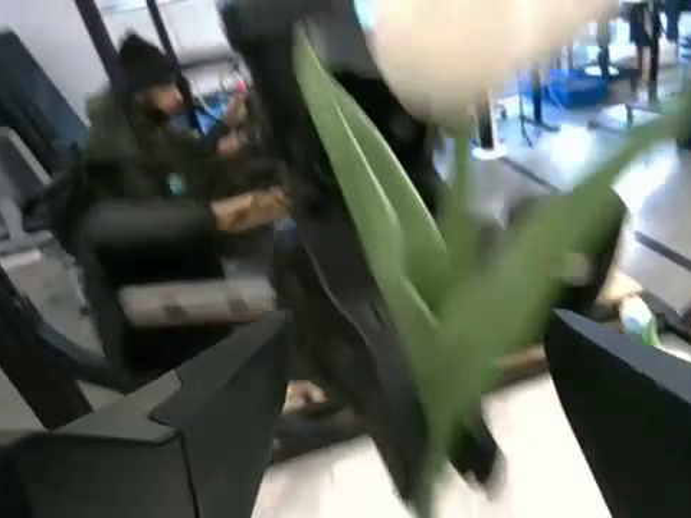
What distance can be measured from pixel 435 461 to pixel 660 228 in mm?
2818

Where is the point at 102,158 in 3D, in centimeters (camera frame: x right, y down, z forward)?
(-79.7, -33.1, 162.1)

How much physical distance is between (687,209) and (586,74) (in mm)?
2504

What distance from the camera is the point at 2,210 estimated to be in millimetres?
2808

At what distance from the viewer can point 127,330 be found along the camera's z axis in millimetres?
154

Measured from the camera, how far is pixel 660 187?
276.6 cm

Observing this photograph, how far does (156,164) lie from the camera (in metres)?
1.615

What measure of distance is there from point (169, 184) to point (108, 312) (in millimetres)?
1577

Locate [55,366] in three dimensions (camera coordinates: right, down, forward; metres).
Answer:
(-0.280, 0.104, 0.480)

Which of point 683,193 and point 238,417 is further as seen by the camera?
point 683,193

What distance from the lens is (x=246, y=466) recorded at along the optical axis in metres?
0.082

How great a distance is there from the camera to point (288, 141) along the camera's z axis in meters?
0.194

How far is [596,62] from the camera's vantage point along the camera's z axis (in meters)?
4.374

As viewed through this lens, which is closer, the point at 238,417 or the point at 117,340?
the point at 238,417

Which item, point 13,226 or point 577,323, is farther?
point 13,226

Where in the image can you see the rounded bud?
[475,51]

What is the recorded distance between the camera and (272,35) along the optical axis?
0.609 ft

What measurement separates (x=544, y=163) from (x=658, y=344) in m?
3.079
